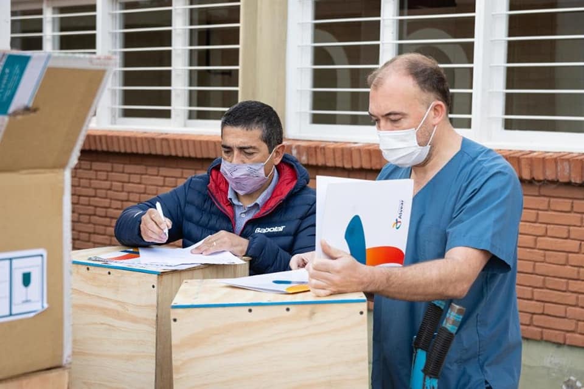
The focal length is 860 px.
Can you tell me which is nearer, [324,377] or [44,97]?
[44,97]

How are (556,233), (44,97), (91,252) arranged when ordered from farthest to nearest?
1. (556,233)
2. (91,252)
3. (44,97)

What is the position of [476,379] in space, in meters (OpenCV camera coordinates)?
(0.54, 0.55, 2.54)

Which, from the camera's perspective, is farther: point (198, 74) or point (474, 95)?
point (198, 74)

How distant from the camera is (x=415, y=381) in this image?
101 inches

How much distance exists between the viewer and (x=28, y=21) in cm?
830

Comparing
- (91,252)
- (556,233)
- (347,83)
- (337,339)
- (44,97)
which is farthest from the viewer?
(347,83)

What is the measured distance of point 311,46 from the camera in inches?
245

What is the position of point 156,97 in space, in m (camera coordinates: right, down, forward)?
(-1.17, -0.83, 7.43)

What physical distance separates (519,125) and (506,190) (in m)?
2.99

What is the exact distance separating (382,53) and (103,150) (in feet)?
8.83

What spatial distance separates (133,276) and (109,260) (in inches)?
7.8

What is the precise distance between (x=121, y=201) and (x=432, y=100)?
16.2ft

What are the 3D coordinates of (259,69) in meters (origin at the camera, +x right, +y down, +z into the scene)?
(-0.23, -0.90, 6.19)

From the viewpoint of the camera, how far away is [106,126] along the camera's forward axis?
7508 mm

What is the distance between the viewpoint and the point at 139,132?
717 cm

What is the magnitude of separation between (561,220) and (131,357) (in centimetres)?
302

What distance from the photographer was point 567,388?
4.85 metres

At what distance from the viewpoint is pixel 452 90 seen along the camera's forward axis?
5668 millimetres

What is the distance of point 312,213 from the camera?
132 inches

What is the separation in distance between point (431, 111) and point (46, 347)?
4.67 ft

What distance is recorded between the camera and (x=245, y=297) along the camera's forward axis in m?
2.30

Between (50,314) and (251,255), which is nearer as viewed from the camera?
(50,314)
